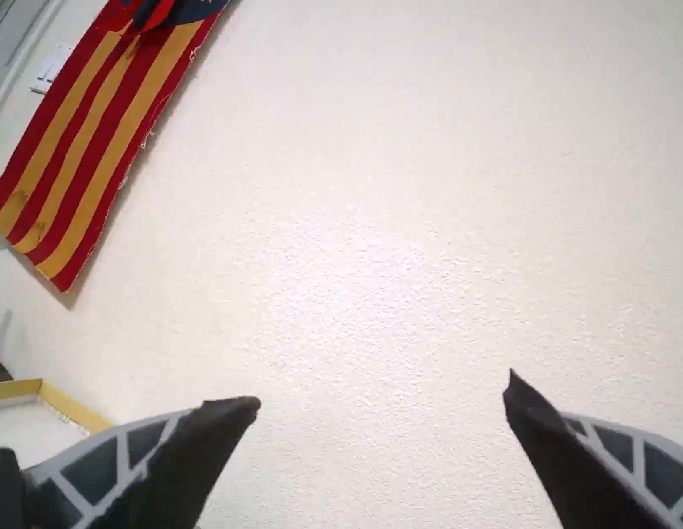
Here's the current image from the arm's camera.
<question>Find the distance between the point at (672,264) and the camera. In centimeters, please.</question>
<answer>35.8 centimeters</answer>
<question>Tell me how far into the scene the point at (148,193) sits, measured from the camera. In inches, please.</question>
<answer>24.0 inches</answer>
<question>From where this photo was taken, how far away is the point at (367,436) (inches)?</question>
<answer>16.6 inches</answer>
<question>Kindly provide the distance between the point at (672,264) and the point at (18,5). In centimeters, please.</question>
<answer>210.8 centimeters</answer>
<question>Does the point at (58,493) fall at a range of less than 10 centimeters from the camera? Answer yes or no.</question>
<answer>yes</answer>
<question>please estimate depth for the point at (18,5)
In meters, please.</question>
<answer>1.345 meters</answer>
